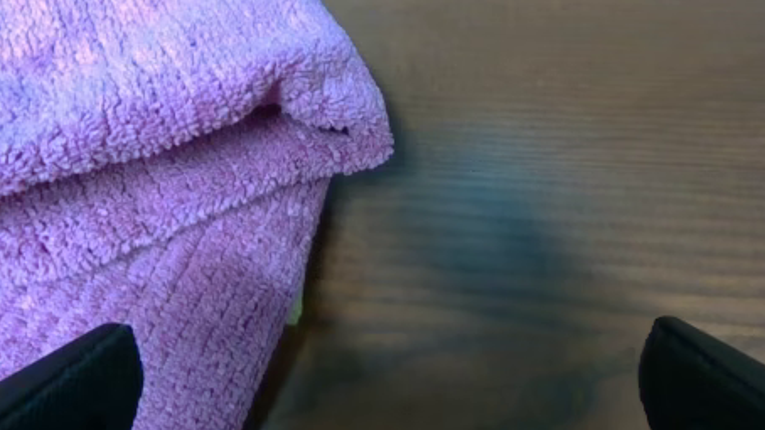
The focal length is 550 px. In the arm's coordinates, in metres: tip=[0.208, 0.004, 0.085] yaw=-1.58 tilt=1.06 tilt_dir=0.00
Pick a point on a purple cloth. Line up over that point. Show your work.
Purple cloth: at (112, 102)
Spot straight below the gripper: (376, 427)
Offset right in the picture ≈ -0.072 m
Offset up in the picture ≈ 0.065 m
Picture right, in the arm's axes = (cos(yaw), sin(yaw)) = (cos(-1.58), sin(-1.58)) = (-0.009, -1.000)
Picture up, in the arm's axes = (-sin(yaw), cos(yaw)) = (1.000, -0.009)
Move = offset right · picture right + offset up · picture up = -0.072 · (-0.009, -1.000) + 0.065 · (1.000, -0.009) = (0.066, 0.071) m
Goal = tip + move = (0.208, 0.004) + (0.066, 0.071) = (0.274, 0.075) m
Length of the move = √(0.066² + 0.071²) = 0.097 m
Lined up already (within 0.02 m)? 0.097 ≥ 0.02, so no
